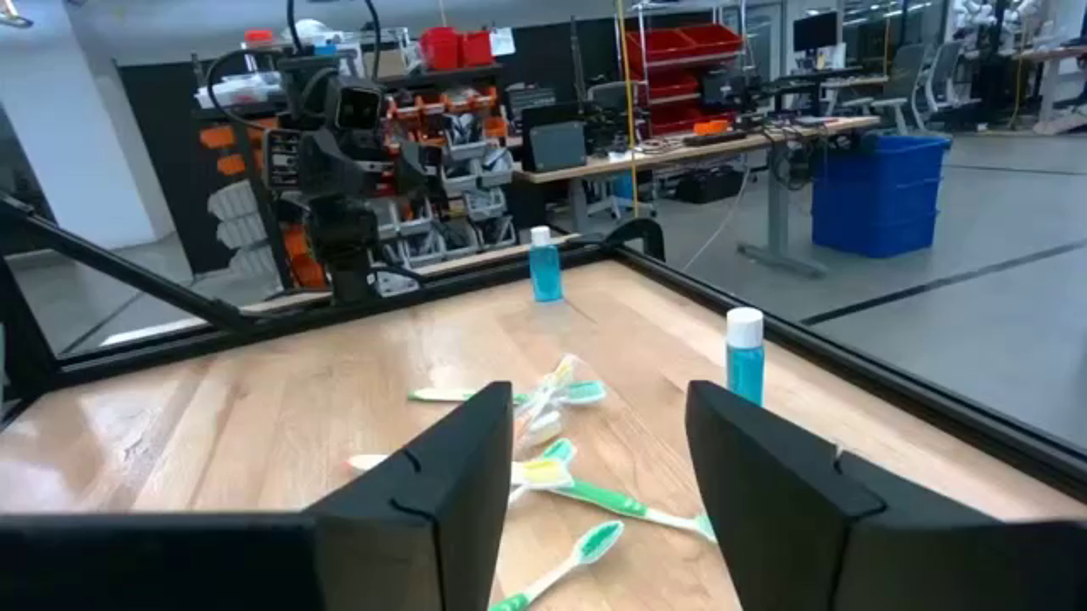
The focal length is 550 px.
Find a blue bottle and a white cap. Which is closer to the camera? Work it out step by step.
Blue bottle: pixel (546, 270), depth ≈ 67.3 cm
White cap: pixel (744, 316), depth ≈ 35.8 cm
Depths: 35.8 < 67.3
Closer: white cap
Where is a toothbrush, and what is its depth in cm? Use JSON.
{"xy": [598, 540], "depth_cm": 29.4}
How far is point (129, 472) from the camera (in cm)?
44.6
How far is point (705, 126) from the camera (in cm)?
289.1
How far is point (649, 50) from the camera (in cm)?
488.1
